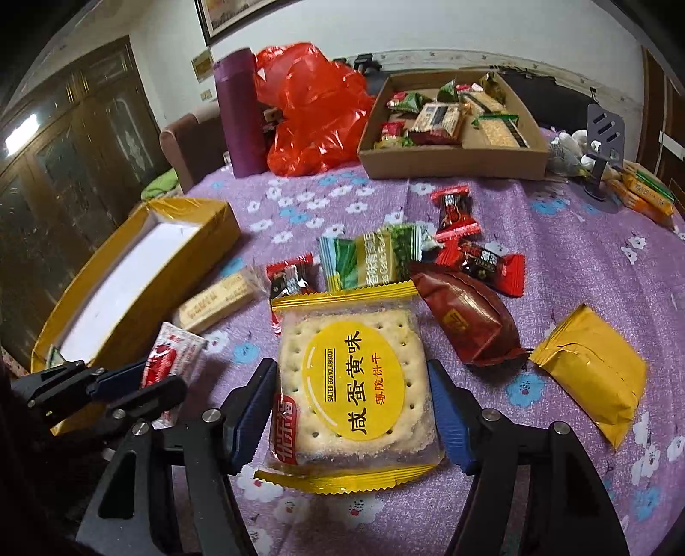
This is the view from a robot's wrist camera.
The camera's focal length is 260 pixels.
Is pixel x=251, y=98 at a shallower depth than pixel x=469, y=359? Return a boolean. false
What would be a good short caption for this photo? Sorting wrapped snacks on a floral tablecloth
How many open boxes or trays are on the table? There are two open boxes on the table.
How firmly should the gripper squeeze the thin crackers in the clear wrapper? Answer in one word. Gently
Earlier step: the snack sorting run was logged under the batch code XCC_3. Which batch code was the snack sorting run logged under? The run was logged under batch code XCC_3.
